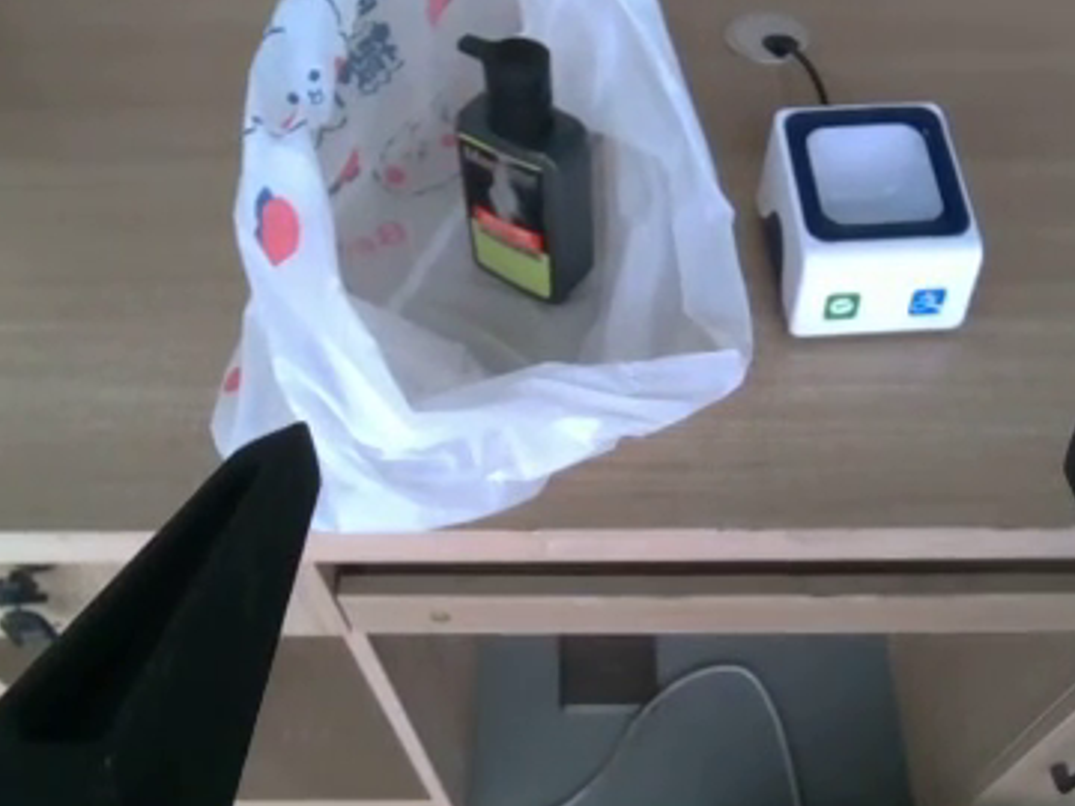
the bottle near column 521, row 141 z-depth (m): 0.470
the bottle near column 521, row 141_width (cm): 6.4
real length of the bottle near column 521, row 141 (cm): 13.0
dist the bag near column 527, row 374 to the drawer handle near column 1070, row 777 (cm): 64.7
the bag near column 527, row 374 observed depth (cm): 40.6
